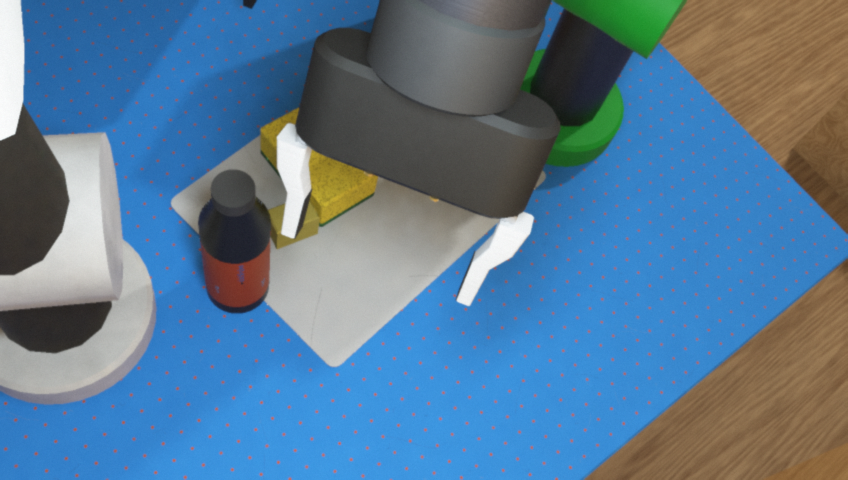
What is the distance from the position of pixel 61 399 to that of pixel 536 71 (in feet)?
1.630

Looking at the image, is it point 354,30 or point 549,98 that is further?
point 549,98

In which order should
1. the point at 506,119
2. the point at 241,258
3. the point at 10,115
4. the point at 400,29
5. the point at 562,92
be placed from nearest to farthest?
the point at 10,115 < the point at 400,29 < the point at 506,119 < the point at 241,258 < the point at 562,92

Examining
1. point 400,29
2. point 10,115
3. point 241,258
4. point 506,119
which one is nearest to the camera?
point 10,115

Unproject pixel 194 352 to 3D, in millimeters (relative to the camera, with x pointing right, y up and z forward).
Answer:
(-185, -91, 732)

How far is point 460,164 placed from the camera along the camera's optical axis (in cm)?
42.1

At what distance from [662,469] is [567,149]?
941mm

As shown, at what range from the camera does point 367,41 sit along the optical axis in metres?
0.428

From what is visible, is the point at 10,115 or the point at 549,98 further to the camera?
the point at 549,98

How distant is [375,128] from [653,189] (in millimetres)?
517

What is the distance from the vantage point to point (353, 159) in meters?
0.433

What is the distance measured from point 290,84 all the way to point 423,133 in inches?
18.67

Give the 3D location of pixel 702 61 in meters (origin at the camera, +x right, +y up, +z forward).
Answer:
(0.626, 0.401, 2.036)

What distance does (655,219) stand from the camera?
2.827 ft

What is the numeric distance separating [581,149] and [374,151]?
0.450 metres

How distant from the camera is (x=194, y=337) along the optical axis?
0.737m

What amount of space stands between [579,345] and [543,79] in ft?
0.793

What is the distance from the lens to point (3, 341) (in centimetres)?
67.6

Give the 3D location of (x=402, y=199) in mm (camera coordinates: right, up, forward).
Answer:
(-20, 37, 825)

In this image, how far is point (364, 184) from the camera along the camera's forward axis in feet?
2.572

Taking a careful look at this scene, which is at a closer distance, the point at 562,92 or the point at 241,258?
the point at 241,258

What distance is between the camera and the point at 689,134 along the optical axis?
3.000 ft

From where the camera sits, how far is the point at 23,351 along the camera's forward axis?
0.675 meters
